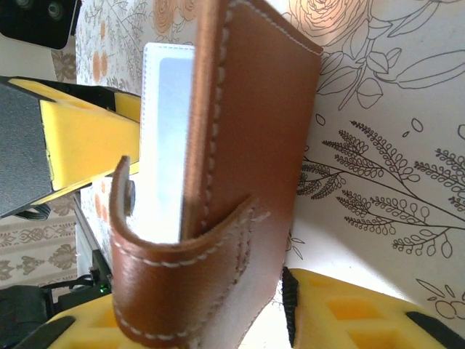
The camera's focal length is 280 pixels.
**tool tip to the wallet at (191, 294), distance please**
5 centimetres

